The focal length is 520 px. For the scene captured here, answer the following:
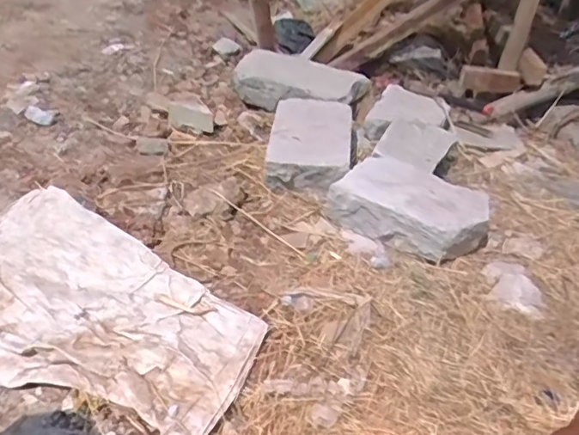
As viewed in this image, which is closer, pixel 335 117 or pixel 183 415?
pixel 183 415

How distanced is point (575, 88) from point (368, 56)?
2.385ft

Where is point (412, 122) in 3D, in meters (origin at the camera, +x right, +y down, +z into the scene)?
(0.355, -0.273, 1.490)

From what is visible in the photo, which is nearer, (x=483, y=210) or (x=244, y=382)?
(x=244, y=382)

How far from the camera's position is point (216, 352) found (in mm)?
866

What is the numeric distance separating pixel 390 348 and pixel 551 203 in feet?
2.427

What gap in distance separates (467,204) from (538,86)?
91.7 cm

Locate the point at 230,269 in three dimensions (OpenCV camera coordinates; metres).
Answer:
(-0.120, 0.106, 1.058)

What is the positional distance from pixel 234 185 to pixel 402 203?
0.382 meters

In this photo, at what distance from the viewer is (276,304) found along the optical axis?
971 mm

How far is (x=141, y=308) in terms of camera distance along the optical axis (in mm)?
940

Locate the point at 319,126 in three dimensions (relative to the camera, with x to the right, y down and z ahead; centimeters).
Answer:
(8.2, -24.4, 139.5)

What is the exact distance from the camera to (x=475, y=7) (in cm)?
212.7

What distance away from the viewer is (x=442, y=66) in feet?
6.511

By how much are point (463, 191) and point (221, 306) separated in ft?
1.972

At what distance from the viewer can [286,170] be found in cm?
125.0

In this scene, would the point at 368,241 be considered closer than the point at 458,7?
Yes

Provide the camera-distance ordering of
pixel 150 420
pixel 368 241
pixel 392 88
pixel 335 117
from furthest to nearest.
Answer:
pixel 392 88, pixel 335 117, pixel 368 241, pixel 150 420

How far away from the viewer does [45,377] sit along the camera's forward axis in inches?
32.76

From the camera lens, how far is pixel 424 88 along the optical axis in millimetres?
1827

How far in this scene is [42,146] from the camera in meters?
1.461

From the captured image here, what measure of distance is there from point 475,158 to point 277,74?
0.645m

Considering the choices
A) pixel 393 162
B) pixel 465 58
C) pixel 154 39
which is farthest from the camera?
pixel 154 39
